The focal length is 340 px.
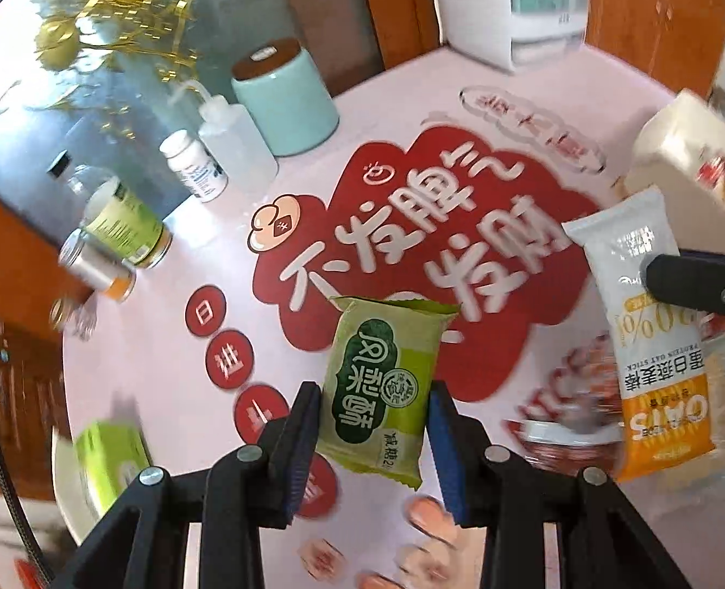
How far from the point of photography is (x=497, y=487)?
0.211ft

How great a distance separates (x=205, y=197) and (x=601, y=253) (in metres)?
0.420

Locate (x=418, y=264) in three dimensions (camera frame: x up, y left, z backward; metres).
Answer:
(0.026, -0.049, -0.286)

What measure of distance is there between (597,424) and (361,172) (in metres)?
0.327

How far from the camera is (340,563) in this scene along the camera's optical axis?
0.192m

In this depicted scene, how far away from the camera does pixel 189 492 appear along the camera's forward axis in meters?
0.065

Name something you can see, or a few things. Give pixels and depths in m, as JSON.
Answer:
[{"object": "pink table mat", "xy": [163, 351], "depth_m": 0.309}, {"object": "mint canister", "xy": [285, 101], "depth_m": 0.319}, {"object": "green pastry packet", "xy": [381, 384], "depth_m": 0.110}, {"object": "small white pill bottle", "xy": [193, 164], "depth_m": 0.335}, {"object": "squeeze bottle", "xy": [231, 139], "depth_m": 0.314}, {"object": "green box", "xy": [109, 460], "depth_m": 0.204}]

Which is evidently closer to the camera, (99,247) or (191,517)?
(191,517)

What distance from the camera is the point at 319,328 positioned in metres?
0.280

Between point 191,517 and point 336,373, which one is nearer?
point 191,517

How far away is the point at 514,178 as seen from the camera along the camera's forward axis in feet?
1.001

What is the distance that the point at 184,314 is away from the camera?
0.322 meters

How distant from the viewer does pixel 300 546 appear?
203 millimetres

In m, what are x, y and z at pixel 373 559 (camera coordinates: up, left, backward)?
(-0.195, -0.007, -0.190)

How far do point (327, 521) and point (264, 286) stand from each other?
0.217 metres

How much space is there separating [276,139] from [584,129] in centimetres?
38.6

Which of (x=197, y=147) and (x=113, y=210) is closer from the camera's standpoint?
(x=113, y=210)

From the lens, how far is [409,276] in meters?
0.283
